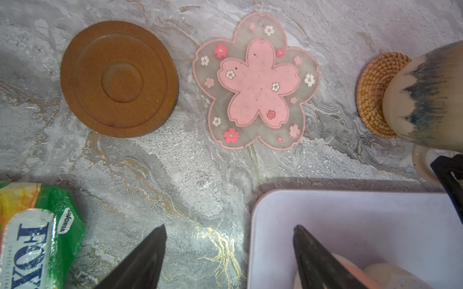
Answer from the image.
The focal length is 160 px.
the brown disc at (119,77) from gripper fingertips: 6.9 inches
gripper tip distance to the rattan coaster at (381,69): 10.8 inches
